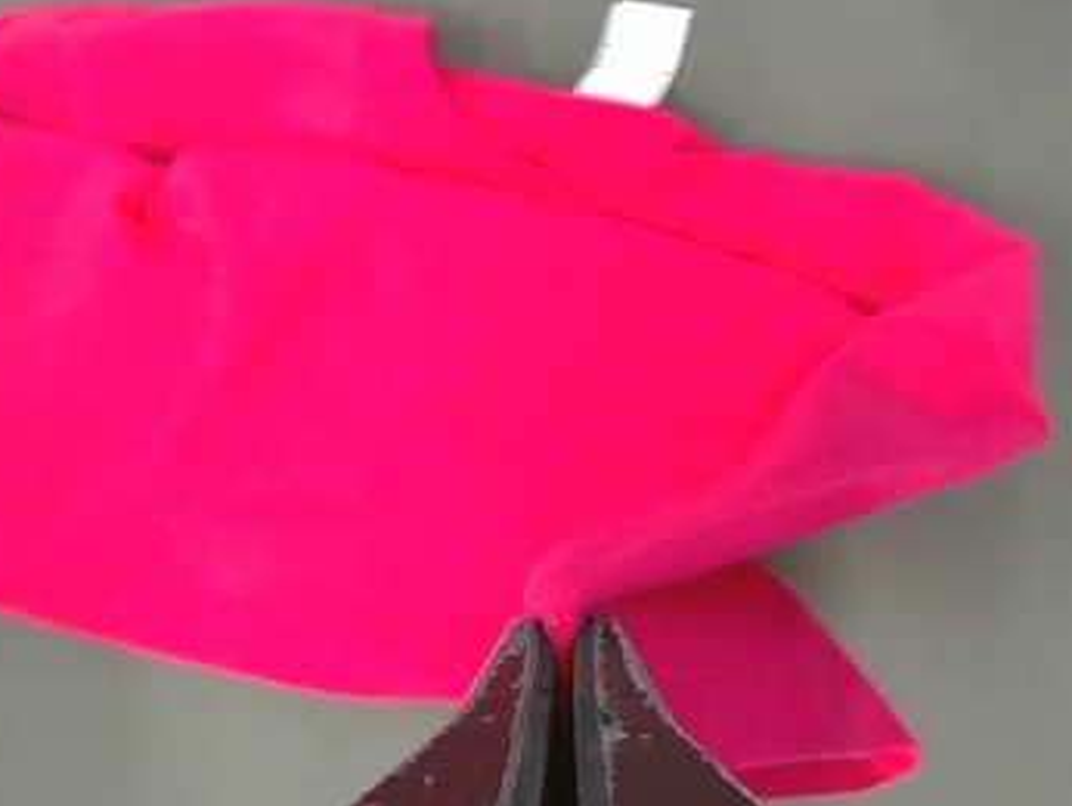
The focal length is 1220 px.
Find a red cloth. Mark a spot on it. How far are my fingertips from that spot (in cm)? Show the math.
Where the fingertips would meet: pixel (567, 640), depth ≈ 14.9 cm
Red cloth: pixel (243, 339), depth ≈ 41.4 cm
Ahead = object depth − fingertip depth = 41.4 − 14.9 = 26.5 cm
Right of the fingertips ≈ -11.7 cm
Down from the fingertips ≈ -6.7 cm
Total distance = √(ahead² + right² + down²) = √(26.5² + (-11.7)² + (-6.7)²) = 29.7 cm
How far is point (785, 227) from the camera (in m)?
0.366
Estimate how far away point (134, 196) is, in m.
0.430
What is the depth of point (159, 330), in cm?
42.6
